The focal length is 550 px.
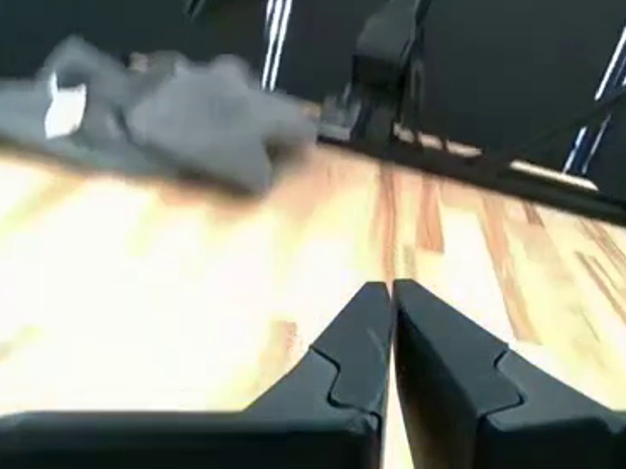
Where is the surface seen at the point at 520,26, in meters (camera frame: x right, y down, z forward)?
(0.488, -0.490, 1.236)

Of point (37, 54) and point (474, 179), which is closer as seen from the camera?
point (474, 179)

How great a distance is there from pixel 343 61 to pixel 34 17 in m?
0.989

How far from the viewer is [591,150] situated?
4.245 ft

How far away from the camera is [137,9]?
155.3 centimetres

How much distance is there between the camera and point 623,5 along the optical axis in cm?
115.5

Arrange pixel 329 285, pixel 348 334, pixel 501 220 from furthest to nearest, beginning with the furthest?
pixel 501 220 → pixel 329 285 → pixel 348 334

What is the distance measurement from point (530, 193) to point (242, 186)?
1.242 ft

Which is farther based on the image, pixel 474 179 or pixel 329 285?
pixel 474 179

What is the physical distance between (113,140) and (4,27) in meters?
1.570

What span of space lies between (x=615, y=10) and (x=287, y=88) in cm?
82.5

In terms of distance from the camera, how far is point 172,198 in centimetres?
47.3

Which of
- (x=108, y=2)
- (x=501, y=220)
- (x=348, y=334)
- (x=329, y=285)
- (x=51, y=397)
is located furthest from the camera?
(x=108, y=2)

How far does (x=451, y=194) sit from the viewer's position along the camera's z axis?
634mm

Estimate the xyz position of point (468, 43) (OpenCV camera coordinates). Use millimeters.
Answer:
(376, -463, 1284)

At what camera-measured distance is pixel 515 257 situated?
52.1 cm

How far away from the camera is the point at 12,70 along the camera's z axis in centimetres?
179.3

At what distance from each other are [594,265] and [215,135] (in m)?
0.397

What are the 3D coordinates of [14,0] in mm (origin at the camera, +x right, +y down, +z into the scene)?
(-909, -714, 1684)

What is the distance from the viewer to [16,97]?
508 millimetres

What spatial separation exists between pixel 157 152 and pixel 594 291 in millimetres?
417

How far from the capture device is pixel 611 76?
1216 millimetres
